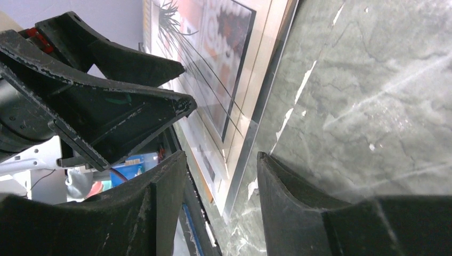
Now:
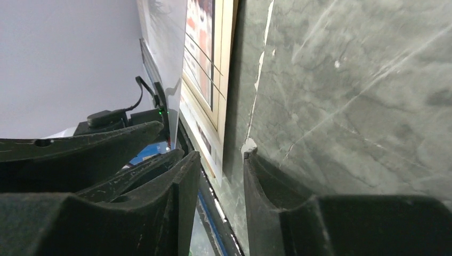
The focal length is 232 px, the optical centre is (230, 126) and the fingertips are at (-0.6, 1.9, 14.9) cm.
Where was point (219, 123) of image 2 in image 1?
[230, 157]
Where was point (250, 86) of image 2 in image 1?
[270, 132]
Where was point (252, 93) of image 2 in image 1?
[272, 140]
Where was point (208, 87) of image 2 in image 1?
[223, 119]
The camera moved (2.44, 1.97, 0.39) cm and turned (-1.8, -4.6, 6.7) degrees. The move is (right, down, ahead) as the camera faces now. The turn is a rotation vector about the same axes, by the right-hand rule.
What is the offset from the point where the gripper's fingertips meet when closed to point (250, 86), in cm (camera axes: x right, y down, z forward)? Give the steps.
In image 1: (270, 132)
Lens distortion: small
Corrected for the turn = (270, 132) rotated by (1.8, 4.6, -6.7) degrees = (289, 119)
Parallax in x = 289 - 250 = 39 px
Pixels from centre = 289 - 230 = 59 px
Depth = (focal length * move right - pixels from centre * move ahead) / parallax = (232 * 2.44 - 59 * 0.39) / 39 = (566.08 - 23.01) / 39 = 543.07 / 39 = 13.9 cm
Right of the camera = (x - centre x) * depth / focal length = (250 - 230) * 13.9 / 232 = 1.2 cm
Down from the camera = (y - centre y) * depth / focal length = (86 - 126) * 13.9 / 232 = -2.4 cm
From the fingertips = (right, down, depth) - fingertips = (1.2, -2.4, 13.9) - (-0.6, 1.9, 14.9) = (1.8, -4.3, -1.0) cm
Between the fingers? no
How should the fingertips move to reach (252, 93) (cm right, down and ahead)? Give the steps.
In image 1: (272, 140)
Lens distortion: small
Corrected for the turn = (272, 140) rotated by (1.8, 4.6, -6.7) degrees = (292, 127)
Parallax in x = 292 - 252 = 40 px
Pixels from centre = 292 - 230 = 62 px
Depth = (focal length * move right - pixels from centre * move ahead) / parallax = (232 * 2.44 - 62 * 0.39) / 40 = (566.08 - 24.18) / 40 = 541.9 / 40 = 13.5 cm
Right of the camera = (x - centre x) * depth / focal length = (252 - 230) * 13.5 / 232 = 1.3 cm
Down from the camera = (y - centre y) * depth / focal length = (93 - 126) * 13.5 / 232 = -1.9 cm
From the fingertips = (right, down, depth) - fingertips = (1.3, -1.9, 13.5) - (-0.6, 1.9, 14.9) = (1.9, -3.8, -1.4) cm
Between the fingers? no
